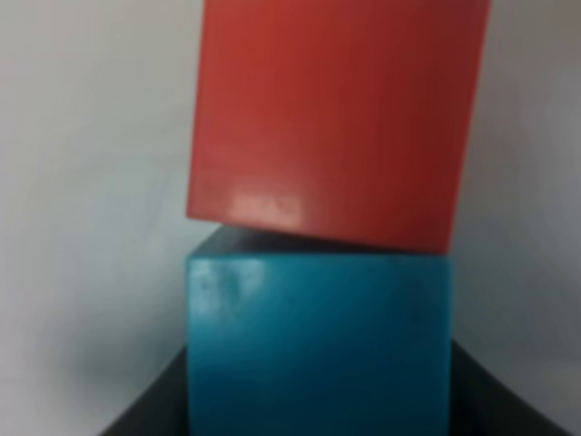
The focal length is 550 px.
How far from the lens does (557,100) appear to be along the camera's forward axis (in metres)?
0.125

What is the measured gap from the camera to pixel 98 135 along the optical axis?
130mm

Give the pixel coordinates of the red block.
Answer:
(331, 119)

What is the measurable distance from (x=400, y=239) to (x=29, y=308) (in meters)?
0.092

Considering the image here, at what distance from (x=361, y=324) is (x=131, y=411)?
4.6cm

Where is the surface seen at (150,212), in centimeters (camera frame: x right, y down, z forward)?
(-3.3, -0.2, 13.0)

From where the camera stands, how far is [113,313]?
13.3 cm

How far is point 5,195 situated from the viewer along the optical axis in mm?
132

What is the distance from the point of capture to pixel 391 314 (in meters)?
0.098

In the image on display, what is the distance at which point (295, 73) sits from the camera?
0.291 ft

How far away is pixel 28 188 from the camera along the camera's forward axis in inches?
5.18

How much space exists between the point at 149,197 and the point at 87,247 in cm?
1.9

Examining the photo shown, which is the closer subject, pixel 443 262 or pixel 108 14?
pixel 443 262

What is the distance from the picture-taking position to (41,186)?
0.131 metres

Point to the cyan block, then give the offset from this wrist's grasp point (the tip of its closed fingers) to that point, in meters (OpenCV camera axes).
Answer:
(318, 341), offset (0.002, -0.008, -0.020)

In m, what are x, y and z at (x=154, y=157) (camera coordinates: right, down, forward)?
(-0.032, -0.014, 0.129)

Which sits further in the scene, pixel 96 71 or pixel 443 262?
pixel 96 71

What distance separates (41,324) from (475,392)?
9.9 centimetres
